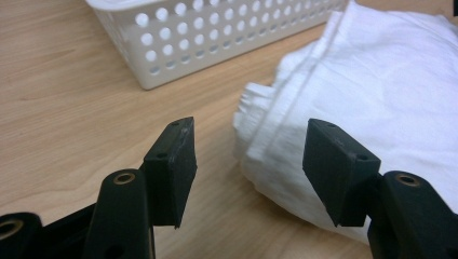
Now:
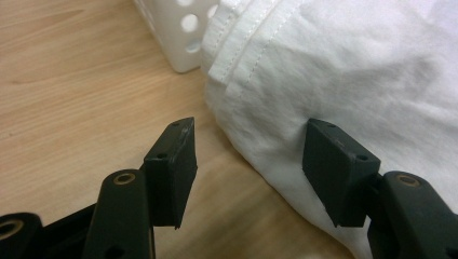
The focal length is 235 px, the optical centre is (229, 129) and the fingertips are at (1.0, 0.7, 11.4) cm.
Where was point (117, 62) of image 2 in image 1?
[101, 83]
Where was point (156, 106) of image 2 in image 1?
[129, 111]
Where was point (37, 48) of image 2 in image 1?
[39, 76]
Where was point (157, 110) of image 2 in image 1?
[130, 114]
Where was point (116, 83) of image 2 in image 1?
[100, 98]
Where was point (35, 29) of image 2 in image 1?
[37, 63]
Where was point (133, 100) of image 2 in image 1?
[113, 108]
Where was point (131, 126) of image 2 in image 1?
[111, 125]
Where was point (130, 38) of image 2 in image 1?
[110, 67]
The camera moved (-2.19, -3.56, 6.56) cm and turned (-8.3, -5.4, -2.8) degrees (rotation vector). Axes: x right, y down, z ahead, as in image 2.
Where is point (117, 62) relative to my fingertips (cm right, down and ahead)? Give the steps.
Same point in image 1: (101, 83)
Lens distortion: small
Corrected for the turn = (101, 83) rotated by (8.3, 5.4, 2.8) degrees = (127, 44)
Disparity in y = 44 - 62 = -18 px
Pixels from centre = 44 - 129 = -85 px
Depth = (focal length * move down - pixels from centre * move ahead) / disparity = (235 * (-3.56) - (-85) * 6.56) / (-18) = (-836.6 - (-557.6)) / (-18) = -279 / (-18) = 15.5 cm
Right of the camera = (x - centre x) * depth / focal length = (117 - 229) * 15.5 / 235 = -7.4 cm
Down from the camera = (y - centre y) * depth / focal length = (62 - 129) * 15.5 / 235 = -4.4 cm
Offset = (right, down, depth) - fingertips = (-7.4, -4.4, 15.5) - (1.0, 0.7, 11.4) = (-8.4, -5.1, 4.1) cm
If I closed now, would that point be between the fingertips? no
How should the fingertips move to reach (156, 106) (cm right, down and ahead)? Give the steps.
Same point in image 1: (129, 111)
Lens distortion: small
Corrected for the turn = (129, 111) rotated by (8.3, 5.4, 2.8) degrees = (154, 73)
Disparity in y = 73 - 106 = -33 px
Pixels from centre = 73 - 129 = -56 px
Depth = (focal length * move down - pixels from centre * move ahead) / disparity = (235 * (-3.56) - (-56) * 6.56) / (-33) = (-836.6 - (-367.36)) / (-33) = -469.24 / (-33) = 14.2 cm
Right of the camera = (x - centre x) * depth / focal length = (156 - 229) * 14.2 / 235 = -4.4 cm
Down from the camera = (y - centre y) * depth / focal length = (106 - 129) * 14.2 / 235 = -1.4 cm
Offset = (right, down, depth) - fingertips = (-4.4, -1.4, 14.2) - (1.0, 0.7, 11.4) = (-5.4, -2.1, 2.8) cm
If I closed now, would that point be between the fingertips? no
